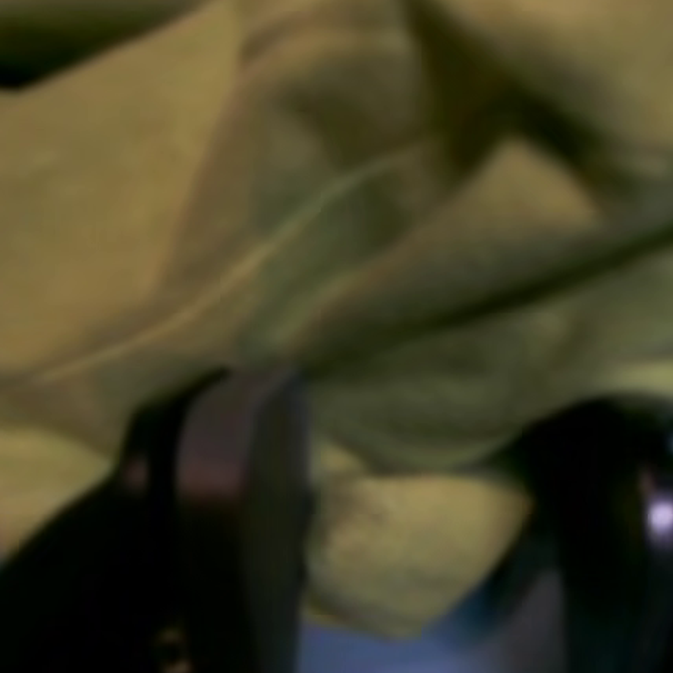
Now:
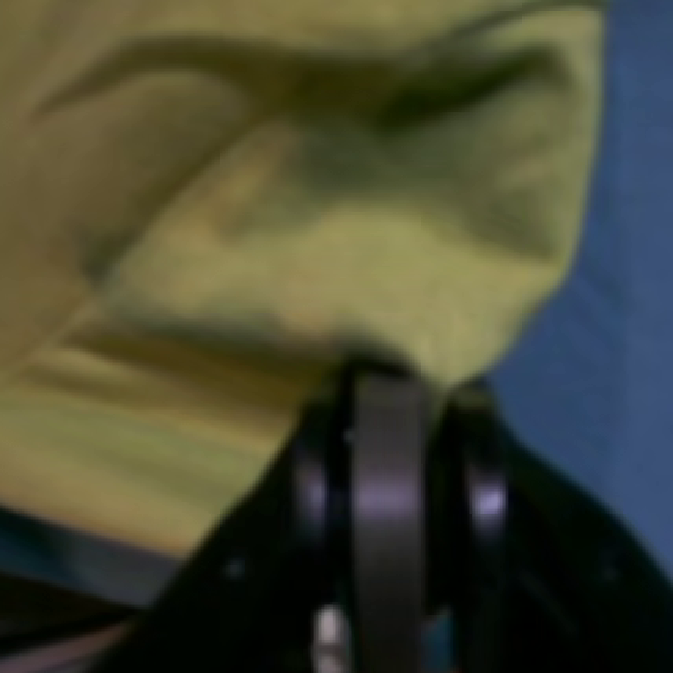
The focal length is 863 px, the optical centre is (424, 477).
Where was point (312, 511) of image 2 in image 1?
on the gripper
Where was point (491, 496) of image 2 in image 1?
on the gripper
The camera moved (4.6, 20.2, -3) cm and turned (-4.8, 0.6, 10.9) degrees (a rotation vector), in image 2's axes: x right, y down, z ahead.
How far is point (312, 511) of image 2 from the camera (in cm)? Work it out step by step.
In image 1: it moves with the camera, so can't triangulate
Estimated depth: about 8.9 cm
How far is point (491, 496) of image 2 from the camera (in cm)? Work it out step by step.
In image 1: it moves with the camera, so can't triangulate
Estimated depth: about 9.2 cm
